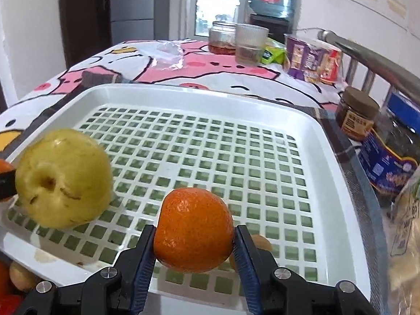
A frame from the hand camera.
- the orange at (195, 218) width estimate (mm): 37
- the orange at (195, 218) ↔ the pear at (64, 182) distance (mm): 77
